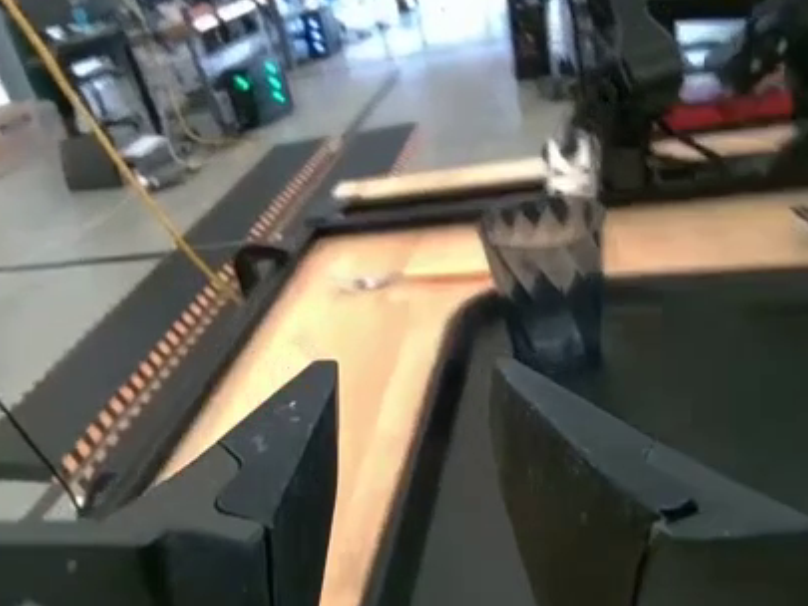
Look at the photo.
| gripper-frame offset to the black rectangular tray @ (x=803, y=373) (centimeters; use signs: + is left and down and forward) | -29, 14, 29 |
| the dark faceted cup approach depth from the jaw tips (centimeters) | 34 |
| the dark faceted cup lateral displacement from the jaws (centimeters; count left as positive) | -14 |
